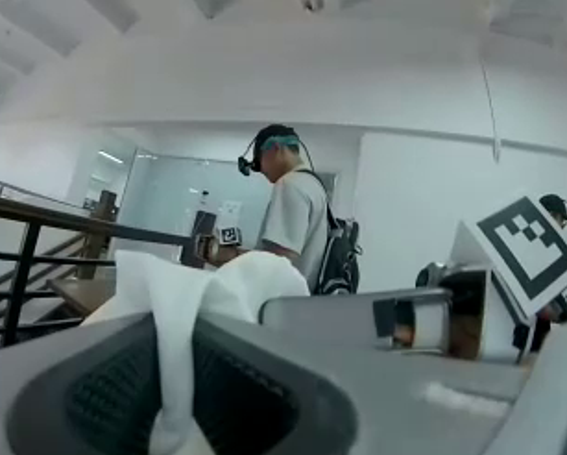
Tell me the distance from the viewpoint to point 150,152.
A) 9.12 m
B) 4.75 m
Answer: B
Given point 377,167 and point 128,202, return the one farther from the camera.
A) point 377,167
B) point 128,202
Answer: B
Compute the depth of point 157,89 in camera coordinates.
A) 5.99 m
B) 4.10 m
C) 2.81 m
Answer: C
From where this photo was taken, how far away is point 187,97?
A) 5.68 m
B) 2.73 m
Answer: B
Give me the range from the camera to point 191,176.
A) 4.70 m
B) 18.36 m
C) 9.29 m
D) 36.29 m
Answer: A
